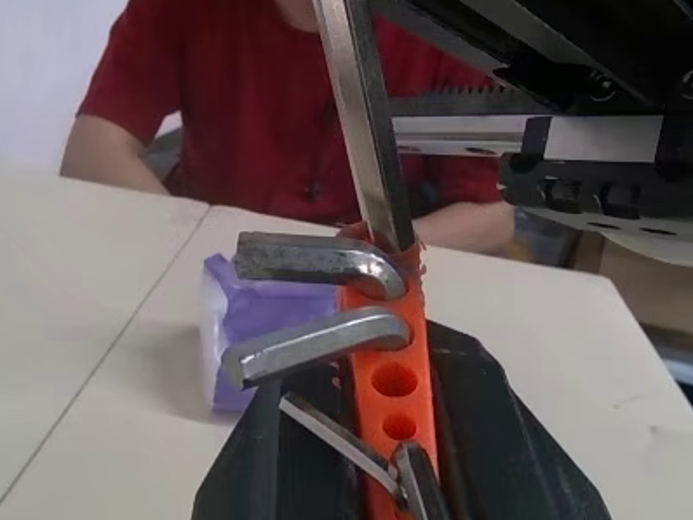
### More than 250 mm between the camera and the spot at (11, 439)? Reply YES or NO.
YES

### Looking at this photo, what's the depth of the orange holder at pixel (390, 390)? Report lengths in millimetres.
It's roughly 73 mm from the lens.

### Has the spot at (53, 385) got more than 200 mm of space between it and the camera? Reply YES or NO.
YES

### Give the depth of the spot at (335, 56) relative to the camera. Report lengths in millimetres.
Looks like 69 mm.

